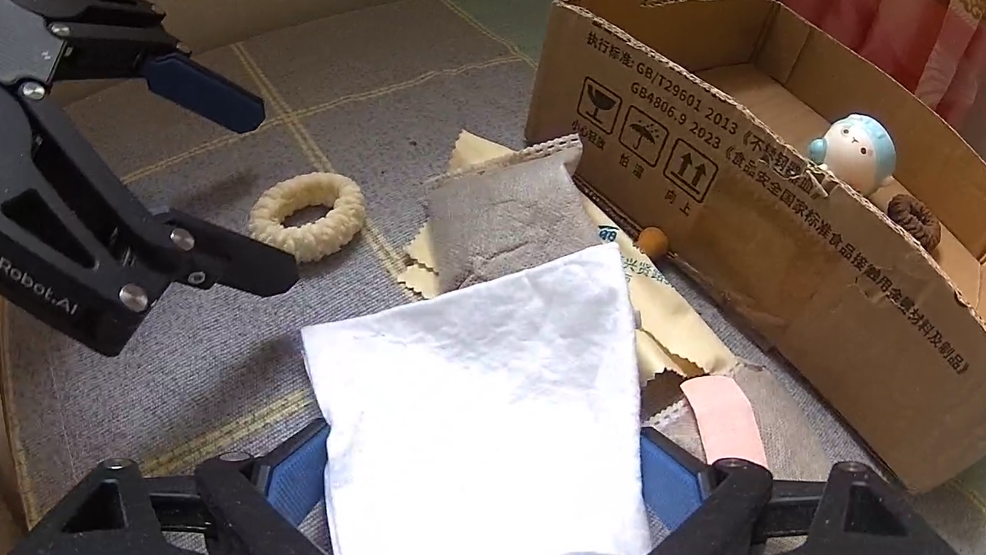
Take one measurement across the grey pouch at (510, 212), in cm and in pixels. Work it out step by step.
Physical size: about 5.6 cm
Edges: (432, 236), (579, 193)
Size in the image = sqrt((579 - 432)^2 + (236 - 193)^2) = 153 px
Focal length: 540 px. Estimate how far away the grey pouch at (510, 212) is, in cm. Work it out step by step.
Distance = focal length * physical size / size in the image = 540 * 5.6 / 153 = 19.8 cm
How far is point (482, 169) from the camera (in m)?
0.203
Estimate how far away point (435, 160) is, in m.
0.242
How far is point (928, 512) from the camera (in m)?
0.161
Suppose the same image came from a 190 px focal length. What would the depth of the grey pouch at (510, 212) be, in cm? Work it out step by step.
Distance = focal length * physical size / size in the image = 190 * 5.6 / 153 = 7.0 cm
